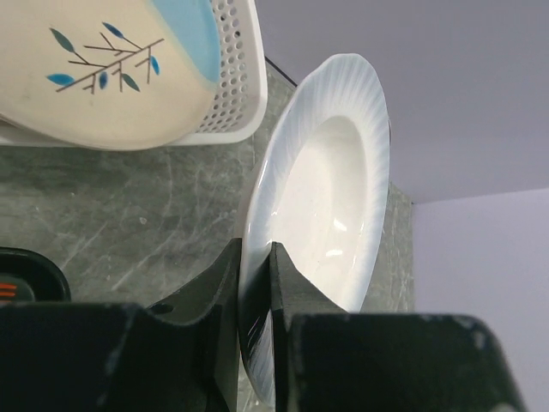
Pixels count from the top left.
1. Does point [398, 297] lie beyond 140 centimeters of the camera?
No
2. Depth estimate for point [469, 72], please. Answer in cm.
48.0
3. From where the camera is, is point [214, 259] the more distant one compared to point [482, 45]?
No
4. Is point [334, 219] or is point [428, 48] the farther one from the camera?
point [428, 48]
